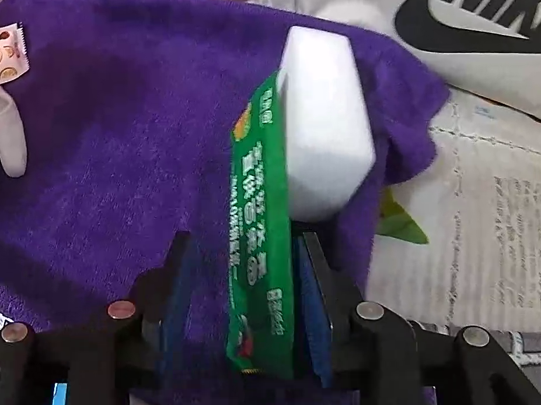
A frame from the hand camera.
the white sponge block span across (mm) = 34
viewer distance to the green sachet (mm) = 133
